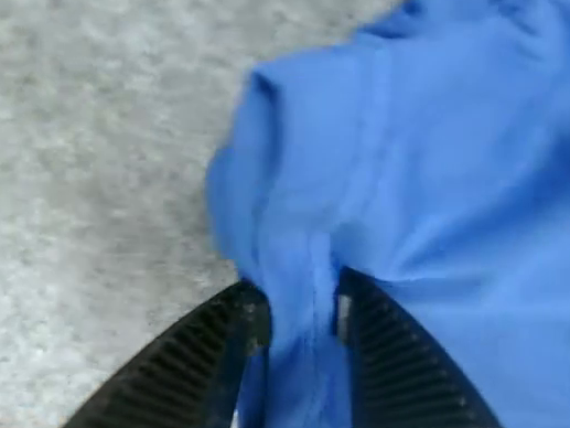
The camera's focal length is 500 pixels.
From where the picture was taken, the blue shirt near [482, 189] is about 102 millimeters away.
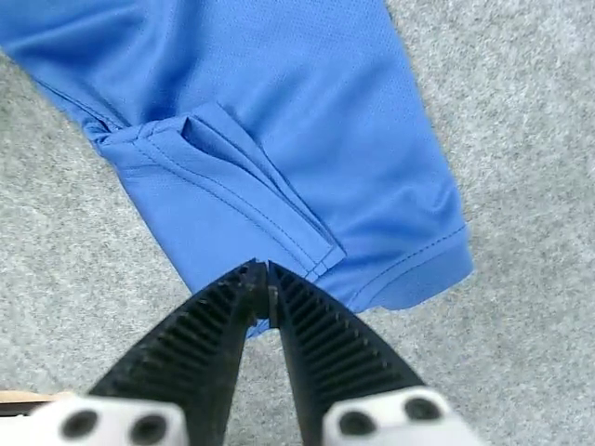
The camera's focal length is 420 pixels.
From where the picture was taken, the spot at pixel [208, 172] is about 210 millimeters away.
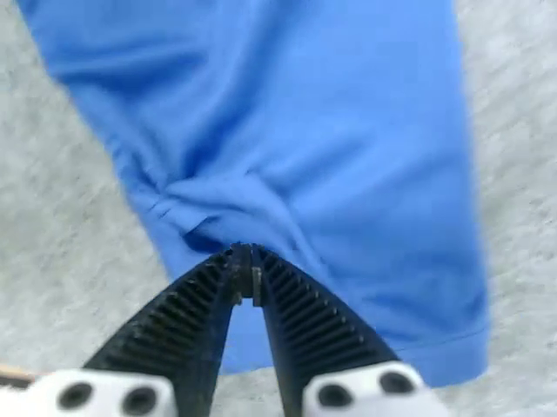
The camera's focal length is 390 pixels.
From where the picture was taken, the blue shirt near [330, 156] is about 177 millimeters away.
